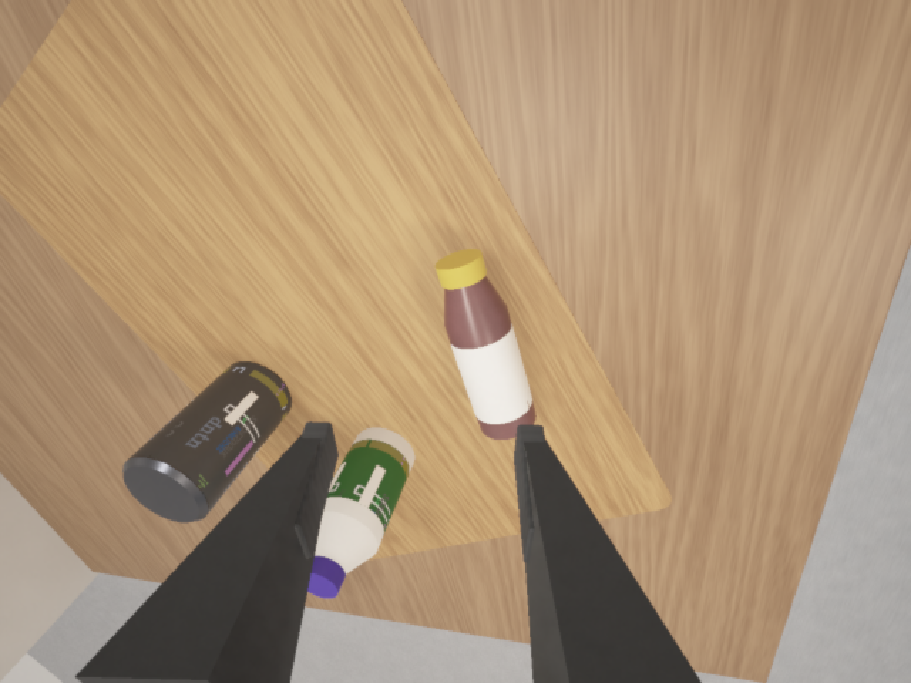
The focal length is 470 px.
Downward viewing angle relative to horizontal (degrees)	54
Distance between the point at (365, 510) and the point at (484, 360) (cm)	15.2
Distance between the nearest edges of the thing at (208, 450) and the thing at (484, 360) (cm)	17.1
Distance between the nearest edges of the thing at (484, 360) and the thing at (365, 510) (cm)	9.0
